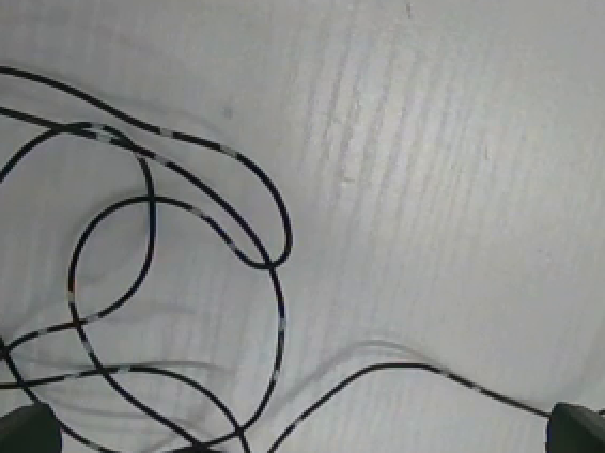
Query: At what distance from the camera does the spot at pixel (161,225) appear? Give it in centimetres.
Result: 20.7 centimetres
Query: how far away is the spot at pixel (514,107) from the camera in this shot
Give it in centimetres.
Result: 21.9 centimetres
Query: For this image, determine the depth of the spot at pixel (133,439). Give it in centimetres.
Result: 21.8 centimetres
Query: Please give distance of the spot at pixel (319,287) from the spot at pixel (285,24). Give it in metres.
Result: 0.065 metres
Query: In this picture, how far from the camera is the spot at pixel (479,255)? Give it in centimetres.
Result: 22.7 centimetres
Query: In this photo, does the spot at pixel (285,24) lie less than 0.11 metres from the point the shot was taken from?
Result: No
